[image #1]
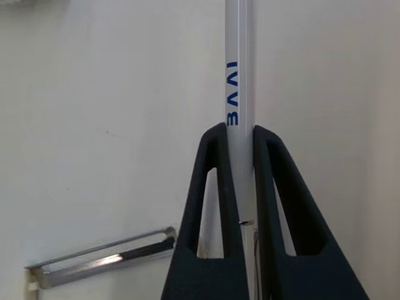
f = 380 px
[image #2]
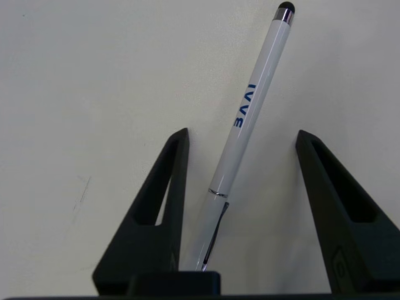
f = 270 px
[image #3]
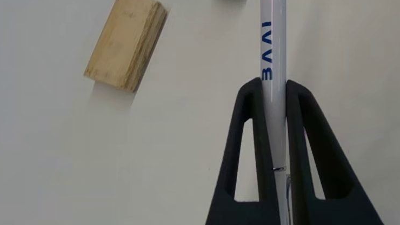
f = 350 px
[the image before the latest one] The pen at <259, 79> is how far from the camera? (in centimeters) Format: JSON {"answer_cm": 11.0}
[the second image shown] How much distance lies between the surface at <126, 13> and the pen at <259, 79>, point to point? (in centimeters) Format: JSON {"answer_cm": 6.1}
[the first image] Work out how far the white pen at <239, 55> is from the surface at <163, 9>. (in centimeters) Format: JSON {"answer_cm": 5.1}
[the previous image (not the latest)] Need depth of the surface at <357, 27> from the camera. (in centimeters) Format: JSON {"answer_cm": 10.8}
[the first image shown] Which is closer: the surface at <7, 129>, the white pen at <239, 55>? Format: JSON {"answer": "white pen at <239, 55>"}
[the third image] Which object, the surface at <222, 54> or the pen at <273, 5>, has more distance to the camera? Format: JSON {"answer": "surface at <222, 54>"}
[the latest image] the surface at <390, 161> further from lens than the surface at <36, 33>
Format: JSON {"answer": false}
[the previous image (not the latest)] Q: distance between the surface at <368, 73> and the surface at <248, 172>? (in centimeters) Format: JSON {"answer_cm": 6.6}
